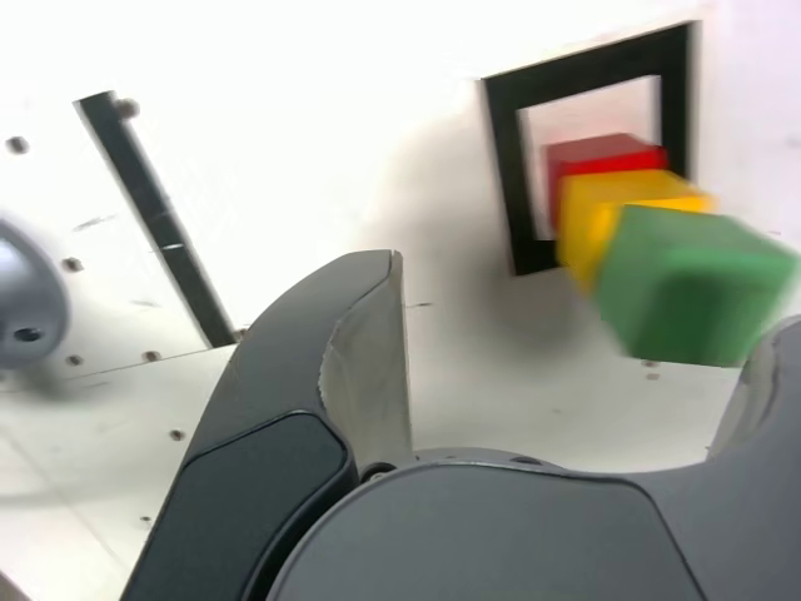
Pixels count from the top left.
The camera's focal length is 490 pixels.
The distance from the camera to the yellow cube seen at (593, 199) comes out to 18.1 centimetres.
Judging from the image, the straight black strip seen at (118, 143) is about 14.9 centimetres long.
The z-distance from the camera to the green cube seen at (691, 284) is 13.8 centimetres.
